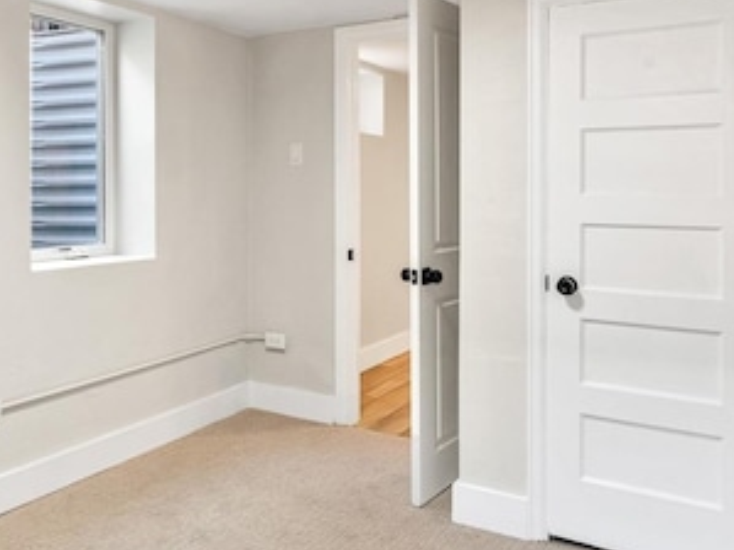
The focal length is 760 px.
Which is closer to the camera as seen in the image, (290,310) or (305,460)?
(305,460)

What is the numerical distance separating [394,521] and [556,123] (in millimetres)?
1618

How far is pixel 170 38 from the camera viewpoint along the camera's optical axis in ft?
12.2

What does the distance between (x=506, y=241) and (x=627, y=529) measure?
1.05 m

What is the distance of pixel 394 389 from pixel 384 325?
81cm

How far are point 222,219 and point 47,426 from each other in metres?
1.55

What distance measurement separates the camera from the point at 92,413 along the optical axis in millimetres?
3393

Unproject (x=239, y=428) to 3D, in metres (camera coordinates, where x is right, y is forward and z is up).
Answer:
(-0.71, 4.16, -0.83)

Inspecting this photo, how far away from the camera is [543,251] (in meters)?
2.87

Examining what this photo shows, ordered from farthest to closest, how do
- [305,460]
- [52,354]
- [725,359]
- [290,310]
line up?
[290,310]
[305,460]
[52,354]
[725,359]

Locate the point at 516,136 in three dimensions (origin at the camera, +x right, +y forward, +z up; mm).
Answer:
(524, 2861, 510)

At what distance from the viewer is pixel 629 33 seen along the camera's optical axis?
268cm

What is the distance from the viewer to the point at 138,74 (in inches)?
145

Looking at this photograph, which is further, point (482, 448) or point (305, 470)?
point (305, 470)

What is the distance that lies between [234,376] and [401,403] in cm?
106

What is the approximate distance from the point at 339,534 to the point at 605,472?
38.0 inches

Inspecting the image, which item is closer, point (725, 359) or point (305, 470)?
point (725, 359)

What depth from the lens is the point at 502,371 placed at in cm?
299

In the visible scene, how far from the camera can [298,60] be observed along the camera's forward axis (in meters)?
4.25

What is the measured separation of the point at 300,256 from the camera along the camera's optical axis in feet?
14.3

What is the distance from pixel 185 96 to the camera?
387 cm

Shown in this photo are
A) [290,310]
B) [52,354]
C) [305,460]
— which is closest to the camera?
[52,354]

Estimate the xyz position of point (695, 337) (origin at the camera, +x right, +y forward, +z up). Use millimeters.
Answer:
(1035, 2699, -190)
